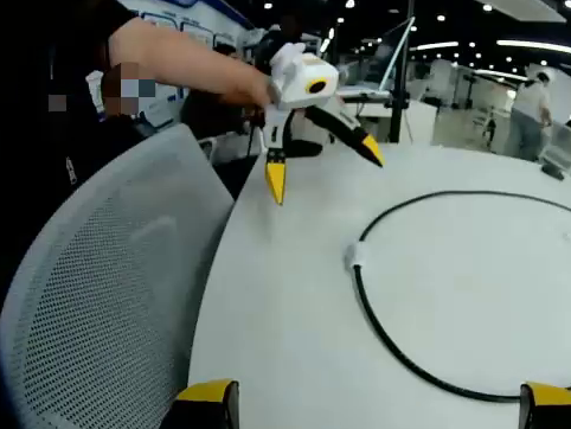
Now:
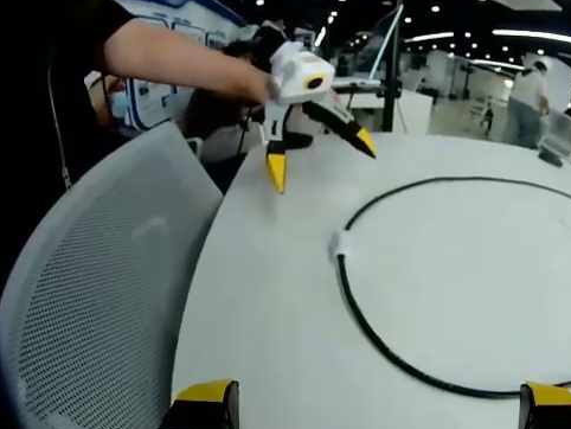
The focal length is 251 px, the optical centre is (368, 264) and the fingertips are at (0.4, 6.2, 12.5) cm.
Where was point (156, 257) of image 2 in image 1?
[169, 260]
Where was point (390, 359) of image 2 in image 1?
[407, 366]
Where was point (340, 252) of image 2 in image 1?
[355, 263]
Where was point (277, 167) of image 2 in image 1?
[277, 176]
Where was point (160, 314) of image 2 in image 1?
[172, 319]
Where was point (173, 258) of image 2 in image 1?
[185, 261]
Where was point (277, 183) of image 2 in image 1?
[276, 193]
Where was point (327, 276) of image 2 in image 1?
[343, 286]
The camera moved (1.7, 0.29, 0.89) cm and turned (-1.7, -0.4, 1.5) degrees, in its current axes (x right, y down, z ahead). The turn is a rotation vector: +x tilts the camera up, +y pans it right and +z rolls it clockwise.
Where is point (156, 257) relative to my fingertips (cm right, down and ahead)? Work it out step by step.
Match in image 1: (169, 260)
Lens distortion: too large to triangulate
Depth ≈ 20.6 cm
Right of the camera ≈ -23.6 cm
Down from the camera ≈ -0.8 cm
From the fingertips = (right, down, depth) − fingertips = (-23.6, -0.8, 20.6) − (0.4, 6.2, 12.5) = (-24.0, -7.0, 8.1) cm
Is that point where the fingertips would close? no
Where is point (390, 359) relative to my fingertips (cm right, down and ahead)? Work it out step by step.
Match in image 1: (407, 366)
Lens distortion: too large to triangulate
Depth ≈ 17.9 cm
Right of the camera ≈ 1.6 cm
Down from the camera ≈ 7.2 cm
From the fingertips = (right, down, depth) − fingertips = (1.6, 7.2, 17.9) − (0.4, 6.2, 12.5) = (1.2, 1.0, 5.4) cm
Is that point where the fingertips would close? no
